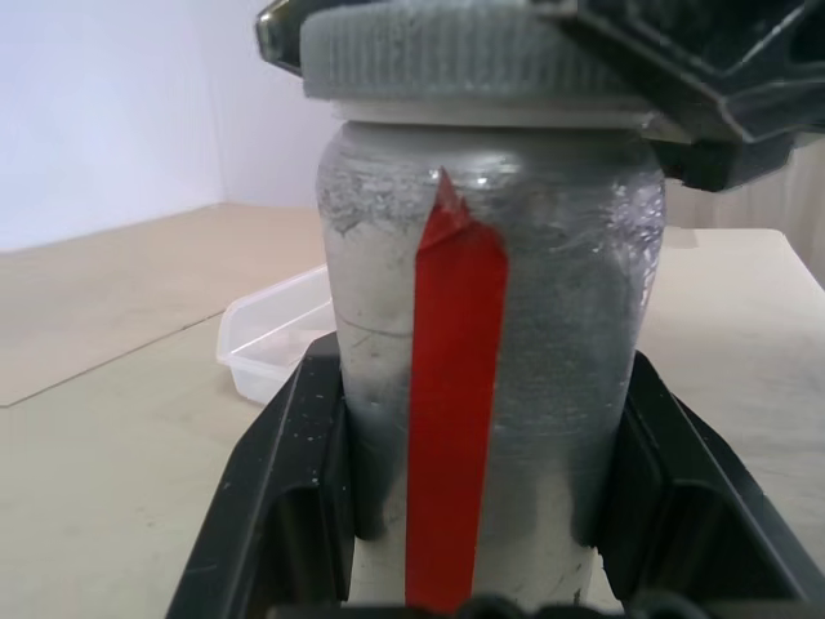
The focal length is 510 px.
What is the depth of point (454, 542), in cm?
6.6
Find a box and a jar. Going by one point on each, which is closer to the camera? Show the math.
Box: pixel (279, 334), depth ≈ 27.9 cm
Jar: pixel (482, 374), depth ≈ 5.7 cm
Compare the depths: 5.7 < 27.9
Closer to the camera: jar
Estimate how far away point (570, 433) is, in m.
0.06
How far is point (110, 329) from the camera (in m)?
0.34
